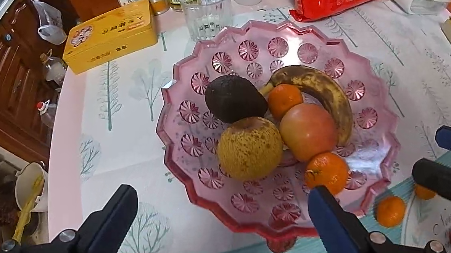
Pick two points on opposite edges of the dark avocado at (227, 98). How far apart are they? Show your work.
True span ~ 6.3 cm
Edges: (206, 103), (259, 93)
Span in the image = sqrt((259 - 206)**2 + (103 - 93)**2) = 54 px
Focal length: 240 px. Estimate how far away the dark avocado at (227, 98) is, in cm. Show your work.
Distance from the camera = focal length * true span / span in the image = 240 * 6.3 / 54 = 28.0 cm
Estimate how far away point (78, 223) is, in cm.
26.3
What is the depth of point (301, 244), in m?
0.234
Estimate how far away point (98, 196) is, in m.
0.280
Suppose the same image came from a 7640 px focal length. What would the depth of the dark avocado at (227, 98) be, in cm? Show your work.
Distance from the camera = focal length * true span / span in the image = 7640 * 6.3 / 54 = 891.3 cm
